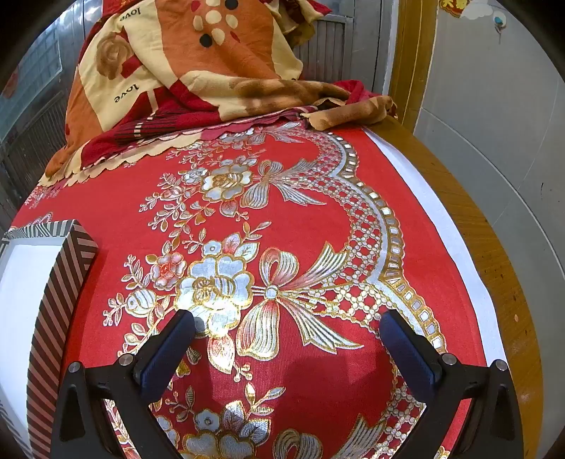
- Taking the spot at 142,326 as the closer one, how much farther is the spot at 390,91, in mm?
- 320 millimeters
- Is the separation between the spot at 333,185 and the camera under 80 millimeters?
- No
- Compute the depth of the spot at 171,89 in camera coordinates. In mm, please.
- 249 millimeters
- Depth check: is the spot at 402,171 in front of the spot at 104,233 from the camera's point of view?
- No
- Could you work out the distance between the spot at 171,89 and the spot at 142,326, in mm?
- 357 millimeters
- What is the Euclidean distance between the spot at 402,171 and the spot at 390,91, in mm?
- 452 millimeters
- Distance of the spot at 405,353 from the lens, in mm?
- 75 millimeters
